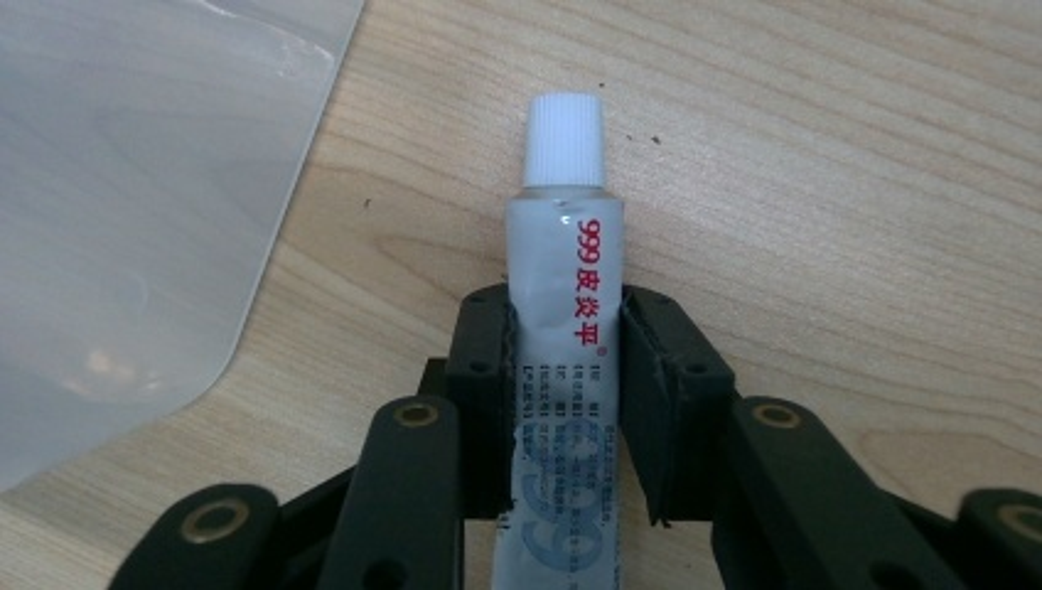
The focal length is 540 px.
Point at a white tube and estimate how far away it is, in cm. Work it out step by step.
Position in the image: (559, 529)
Opposite edges: (517, 341), (618, 342)
Span in the image = √((618 - 517)² + (342 - 341)²) = 101 px
Real span ≈ 1.6 cm
Depth = focal length × real span / span in the image = 540 × 1.6 / 101 = 8.6 cm
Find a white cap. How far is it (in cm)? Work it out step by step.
Position in the image: (566, 153)
Opposite edges: (564, 94), (564, 185)
Span in the image = 185 - 94 = 91 px
Real span ≈ 1.4 cm
Depth = focal length × real span / span in the image = 540 × 1.4 / 91 = 8.3 cm
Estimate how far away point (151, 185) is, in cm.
11.6
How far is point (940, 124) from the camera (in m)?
0.104
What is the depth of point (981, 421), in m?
0.108
